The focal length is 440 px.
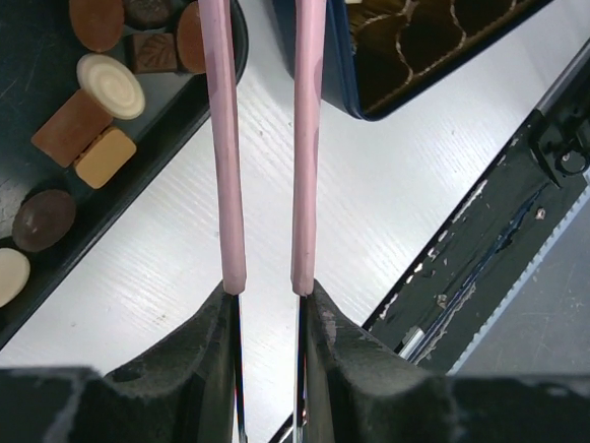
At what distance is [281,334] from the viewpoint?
0.326m

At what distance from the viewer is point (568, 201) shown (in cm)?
43.4

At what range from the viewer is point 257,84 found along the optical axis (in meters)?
0.269

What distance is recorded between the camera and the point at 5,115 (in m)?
0.214

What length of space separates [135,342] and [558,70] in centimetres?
40.4

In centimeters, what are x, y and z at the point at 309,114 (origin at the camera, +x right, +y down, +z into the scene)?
(0.3, -2.5, 10.3)

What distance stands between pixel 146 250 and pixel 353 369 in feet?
0.703

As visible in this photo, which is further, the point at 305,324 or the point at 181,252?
the point at 181,252

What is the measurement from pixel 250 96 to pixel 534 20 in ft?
0.825

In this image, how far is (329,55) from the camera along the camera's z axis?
8.91 inches

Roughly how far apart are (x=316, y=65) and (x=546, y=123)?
14.19 inches

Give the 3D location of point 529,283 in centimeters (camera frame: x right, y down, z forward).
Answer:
(23.1, 6.2, 44.1)

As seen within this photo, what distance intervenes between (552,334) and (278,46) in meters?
0.425

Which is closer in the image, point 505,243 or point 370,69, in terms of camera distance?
point 370,69

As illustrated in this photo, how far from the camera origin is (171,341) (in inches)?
3.52

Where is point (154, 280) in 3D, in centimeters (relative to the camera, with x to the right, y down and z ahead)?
(-8.8, 3.7, 27.1)

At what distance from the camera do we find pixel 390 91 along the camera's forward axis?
25.4 cm

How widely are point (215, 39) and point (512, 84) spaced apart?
0.340 m

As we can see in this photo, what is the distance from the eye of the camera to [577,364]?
1.707 ft

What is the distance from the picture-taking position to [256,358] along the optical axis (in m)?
0.321

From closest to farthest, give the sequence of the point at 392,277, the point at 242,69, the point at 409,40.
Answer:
1. the point at 242,69
2. the point at 409,40
3. the point at 392,277

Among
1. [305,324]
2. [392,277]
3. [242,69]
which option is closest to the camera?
[305,324]

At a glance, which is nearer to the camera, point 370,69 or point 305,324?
point 305,324
